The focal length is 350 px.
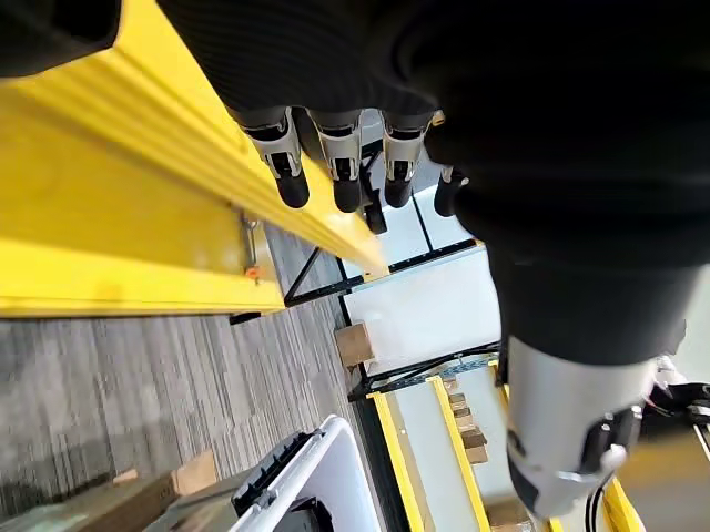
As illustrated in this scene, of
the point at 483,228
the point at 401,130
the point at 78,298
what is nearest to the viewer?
the point at 483,228

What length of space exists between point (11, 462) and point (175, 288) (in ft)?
1.117

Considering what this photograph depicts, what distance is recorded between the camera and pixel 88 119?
0.610 ft

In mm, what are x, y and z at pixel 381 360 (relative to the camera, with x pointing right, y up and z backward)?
(112, -462, -2139)

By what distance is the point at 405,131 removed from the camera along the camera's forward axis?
14.1 centimetres

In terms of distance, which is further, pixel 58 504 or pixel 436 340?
pixel 436 340

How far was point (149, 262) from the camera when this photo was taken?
2.024 feet

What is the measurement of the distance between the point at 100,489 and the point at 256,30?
777mm

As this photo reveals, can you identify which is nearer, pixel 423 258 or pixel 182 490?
pixel 182 490

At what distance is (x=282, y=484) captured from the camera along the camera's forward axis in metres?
0.365

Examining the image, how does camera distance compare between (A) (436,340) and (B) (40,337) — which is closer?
(B) (40,337)

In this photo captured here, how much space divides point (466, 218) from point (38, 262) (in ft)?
1.876

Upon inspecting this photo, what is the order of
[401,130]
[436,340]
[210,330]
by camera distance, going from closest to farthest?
[401,130] < [210,330] < [436,340]

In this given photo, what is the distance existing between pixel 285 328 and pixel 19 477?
38.51 inches

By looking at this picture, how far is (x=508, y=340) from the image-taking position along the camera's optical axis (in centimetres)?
7.2

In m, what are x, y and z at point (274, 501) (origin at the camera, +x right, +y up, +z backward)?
(-0.087, -0.212, -0.341)

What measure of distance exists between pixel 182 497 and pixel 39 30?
0.649 meters

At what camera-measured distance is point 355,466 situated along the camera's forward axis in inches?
22.56

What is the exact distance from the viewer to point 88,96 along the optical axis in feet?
0.567

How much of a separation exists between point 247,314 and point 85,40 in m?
1.109

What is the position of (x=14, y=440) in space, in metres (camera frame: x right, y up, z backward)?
(-0.517, -0.229, -0.508)

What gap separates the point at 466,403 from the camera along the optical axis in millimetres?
1936

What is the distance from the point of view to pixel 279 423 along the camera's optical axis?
1.193m
